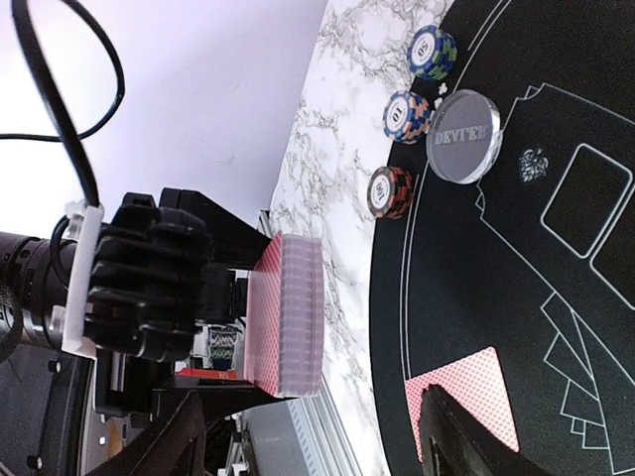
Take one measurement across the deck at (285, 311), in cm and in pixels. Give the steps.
Physical size: about 6.1 cm
Edge pixels: (281, 397), (289, 235)
Size in pixels = sqrt((289 - 281)^2 + (397 - 235)^2) = 162 px
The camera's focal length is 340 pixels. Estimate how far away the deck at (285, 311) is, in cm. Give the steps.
Distance from the camera = focal length * physical size / size in pixels = 340 * 6.1 / 162 = 12.8 cm
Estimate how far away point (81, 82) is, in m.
0.471
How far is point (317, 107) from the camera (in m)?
0.453
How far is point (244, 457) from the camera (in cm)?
66.5
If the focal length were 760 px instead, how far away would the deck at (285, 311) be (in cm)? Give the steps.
Distance from the camera = focal length * physical size / size in pixels = 760 * 6.1 / 162 = 28.6 cm
